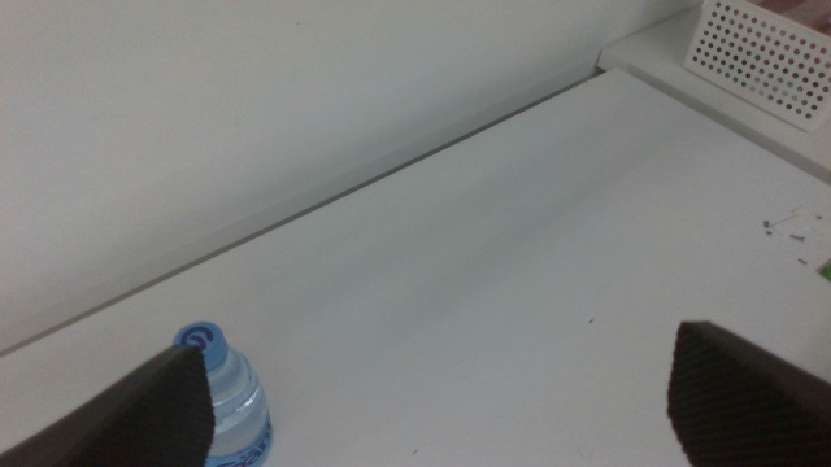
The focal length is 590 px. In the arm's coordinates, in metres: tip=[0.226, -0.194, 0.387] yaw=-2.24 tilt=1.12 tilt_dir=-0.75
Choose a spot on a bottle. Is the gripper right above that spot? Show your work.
Bottle: at (240, 445)
Spot straight below the gripper: below the picture
Gap right in the picture ≈ -0.091 m
Gap up in the picture ≈ 0.132 m
Picture right, in the arm's axes = (cos(yaw), sin(yaw)) = (cos(-2.24), sin(-2.24)) = (-0.620, -0.784)
Picture up, in the arm's axes = (-sin(yaw), cos(yaw)) = (0.784, -0.620)
Move = gap right · picture right + gap up · picture up = -0.091 · (-0.620, -0.784) + 0.132 · (0.784, -0.620) = (0.160, -0.010) m
Target = tip + move = (0.226, -0.194) + (0.160, -0.010) = (0.386, -0.204) m
Length of the move = √(0.160² + (-0.010)²) = 0.160 m
Lined up (within 0.02 m)? 0.160 ≥ 0.02, so no
